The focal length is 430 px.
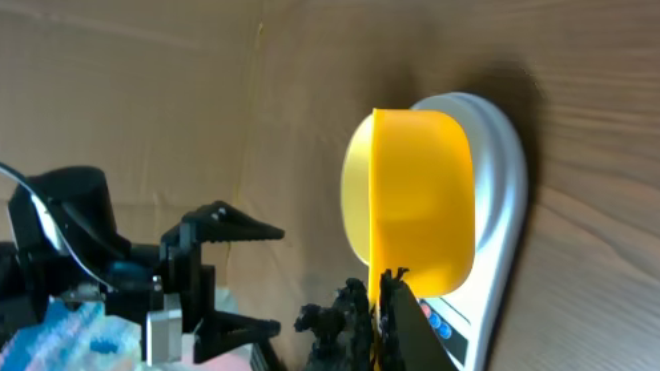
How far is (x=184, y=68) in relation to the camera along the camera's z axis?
982mm

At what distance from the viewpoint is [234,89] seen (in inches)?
40.63

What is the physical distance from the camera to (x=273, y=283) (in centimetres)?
80.1

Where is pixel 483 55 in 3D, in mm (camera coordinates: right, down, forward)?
(129, -109, 349)

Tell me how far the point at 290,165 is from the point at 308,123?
0.09m

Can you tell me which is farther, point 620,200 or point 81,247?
point 81,247

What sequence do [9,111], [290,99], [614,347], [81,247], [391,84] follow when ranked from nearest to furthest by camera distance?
[614,347]
[81,247]
[391,84]
[290,99]
[9,111]

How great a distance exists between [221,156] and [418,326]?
40.68 inches

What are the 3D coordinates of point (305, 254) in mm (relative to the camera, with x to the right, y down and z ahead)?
(-36, 105, 671)

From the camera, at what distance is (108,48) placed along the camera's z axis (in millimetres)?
921

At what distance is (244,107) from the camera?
104.9 cm

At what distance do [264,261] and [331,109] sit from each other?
1.235ft

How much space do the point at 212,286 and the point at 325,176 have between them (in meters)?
0.24

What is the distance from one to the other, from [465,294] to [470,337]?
0.101 feet

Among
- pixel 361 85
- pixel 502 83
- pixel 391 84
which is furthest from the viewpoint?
pixel 361 85

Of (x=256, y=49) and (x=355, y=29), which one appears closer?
(x=355, y=29)

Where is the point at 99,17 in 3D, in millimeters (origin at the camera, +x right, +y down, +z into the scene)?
(-472, -345, 901)

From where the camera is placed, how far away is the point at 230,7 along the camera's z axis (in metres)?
0.98

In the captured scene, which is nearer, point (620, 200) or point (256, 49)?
point (620, 200)

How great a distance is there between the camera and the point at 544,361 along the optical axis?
280 millimetres

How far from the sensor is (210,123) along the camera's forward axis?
103.3 cm

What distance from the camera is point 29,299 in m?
0.38

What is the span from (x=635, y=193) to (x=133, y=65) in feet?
3.17
